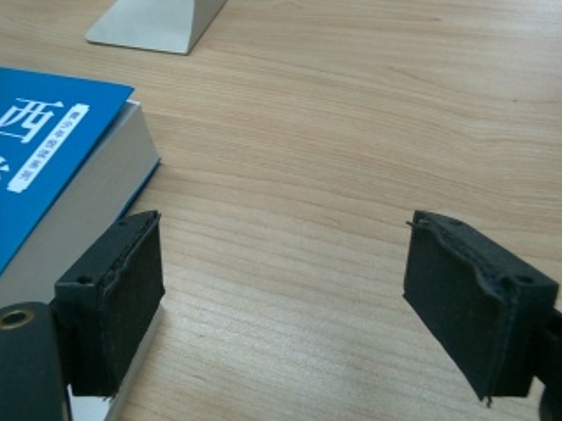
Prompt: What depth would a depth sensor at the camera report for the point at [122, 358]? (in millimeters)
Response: 67mm.

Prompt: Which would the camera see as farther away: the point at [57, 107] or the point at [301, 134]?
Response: The point at [301, 134].

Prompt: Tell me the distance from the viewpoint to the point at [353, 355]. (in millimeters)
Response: 138mm.

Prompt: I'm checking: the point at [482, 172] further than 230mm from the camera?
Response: Nope.

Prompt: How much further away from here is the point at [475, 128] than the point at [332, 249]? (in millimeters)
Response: 36mm.

